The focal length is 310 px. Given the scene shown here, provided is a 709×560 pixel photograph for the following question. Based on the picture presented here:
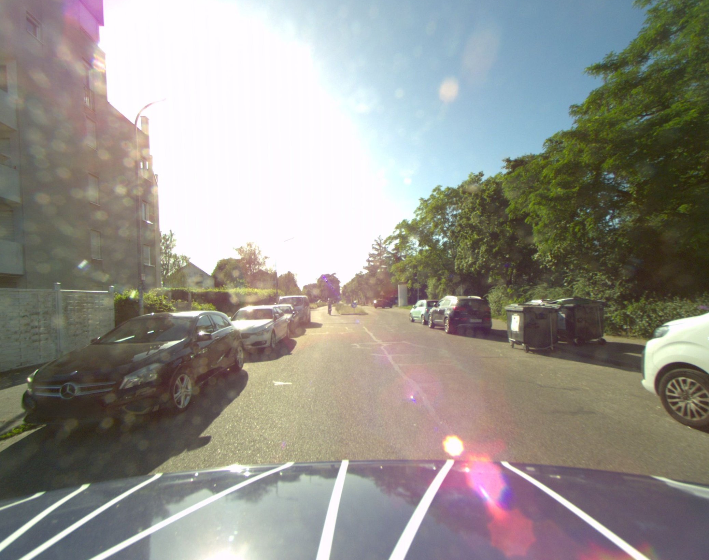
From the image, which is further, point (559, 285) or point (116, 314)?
point (559, 285)

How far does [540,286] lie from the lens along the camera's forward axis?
15120 millimetres

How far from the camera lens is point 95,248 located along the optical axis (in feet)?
49.6

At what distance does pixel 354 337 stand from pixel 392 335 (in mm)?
1658

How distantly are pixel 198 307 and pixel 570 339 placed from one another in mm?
15915

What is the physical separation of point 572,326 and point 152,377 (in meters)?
10.3

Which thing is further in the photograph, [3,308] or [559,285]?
[559,285]

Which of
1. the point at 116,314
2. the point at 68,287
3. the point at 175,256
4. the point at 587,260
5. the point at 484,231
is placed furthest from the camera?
the point at 175,256

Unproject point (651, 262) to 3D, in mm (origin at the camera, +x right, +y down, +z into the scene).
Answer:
(9130, -500, 9917)

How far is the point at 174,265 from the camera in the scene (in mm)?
52608

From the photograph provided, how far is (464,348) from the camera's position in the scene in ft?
32.1

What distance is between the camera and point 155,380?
151 inches

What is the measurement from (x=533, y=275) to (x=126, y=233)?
23.4 m

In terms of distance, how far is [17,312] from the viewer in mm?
6849

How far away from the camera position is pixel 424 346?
33.5ft

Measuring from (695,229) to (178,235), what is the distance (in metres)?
60.2

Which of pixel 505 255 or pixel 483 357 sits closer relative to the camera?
pixel 483 357

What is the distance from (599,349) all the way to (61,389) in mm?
11786

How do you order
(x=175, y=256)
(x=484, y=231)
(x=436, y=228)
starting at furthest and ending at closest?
(x=175, y=256), (x=436, y=228), (x=484, y=231)

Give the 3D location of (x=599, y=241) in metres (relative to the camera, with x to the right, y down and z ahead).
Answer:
(8.46, -1.29, 11.16)

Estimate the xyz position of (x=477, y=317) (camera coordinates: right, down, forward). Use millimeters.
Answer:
(4989, 1568, 12732)

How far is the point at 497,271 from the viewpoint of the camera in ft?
67.7

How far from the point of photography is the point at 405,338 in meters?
12.3
